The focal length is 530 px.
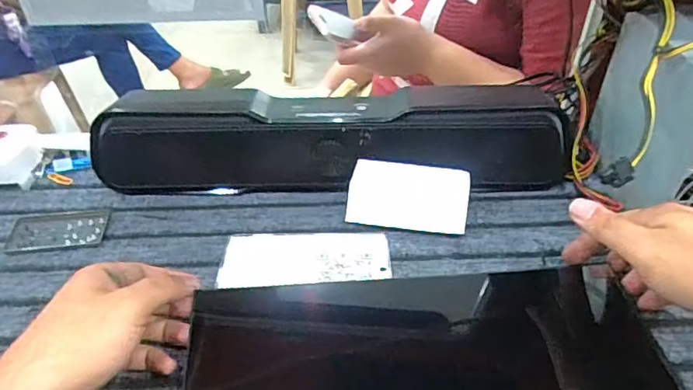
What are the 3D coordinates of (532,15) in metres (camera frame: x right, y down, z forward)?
(0.224, -0.216, 0.635)

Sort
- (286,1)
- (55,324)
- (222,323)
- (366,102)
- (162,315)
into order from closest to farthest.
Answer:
(55,324) → (162,315) → (366,102) → (222,323) → (286,1)

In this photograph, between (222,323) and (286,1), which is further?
(286,1)

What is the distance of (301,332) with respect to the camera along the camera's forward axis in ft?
2.32

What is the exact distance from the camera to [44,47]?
1443 millimetres

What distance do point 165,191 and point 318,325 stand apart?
0.30m

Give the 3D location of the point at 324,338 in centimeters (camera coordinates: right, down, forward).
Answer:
(-3.0, 19.4, 71.4)

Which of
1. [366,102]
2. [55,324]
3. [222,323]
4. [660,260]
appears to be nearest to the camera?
[55,324]

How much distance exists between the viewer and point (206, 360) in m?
0.65

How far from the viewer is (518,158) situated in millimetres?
507

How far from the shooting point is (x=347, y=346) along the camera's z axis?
2.363ft

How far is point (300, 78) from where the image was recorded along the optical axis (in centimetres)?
236.5

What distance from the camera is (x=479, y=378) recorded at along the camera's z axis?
2.358ft

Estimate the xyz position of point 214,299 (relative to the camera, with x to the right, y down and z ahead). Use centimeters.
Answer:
(-16.5, 13.1, 66.3)

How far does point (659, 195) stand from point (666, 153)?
0.03m

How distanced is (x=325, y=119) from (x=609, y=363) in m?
0.31

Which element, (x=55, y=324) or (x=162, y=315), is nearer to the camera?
(x=55, y=324)

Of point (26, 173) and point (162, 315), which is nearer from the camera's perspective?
point (162, 315)

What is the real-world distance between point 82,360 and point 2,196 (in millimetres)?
318

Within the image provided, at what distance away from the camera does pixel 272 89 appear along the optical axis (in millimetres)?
2264

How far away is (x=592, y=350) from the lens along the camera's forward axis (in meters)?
0.42

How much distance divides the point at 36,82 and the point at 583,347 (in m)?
1.56

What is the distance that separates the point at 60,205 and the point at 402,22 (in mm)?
453
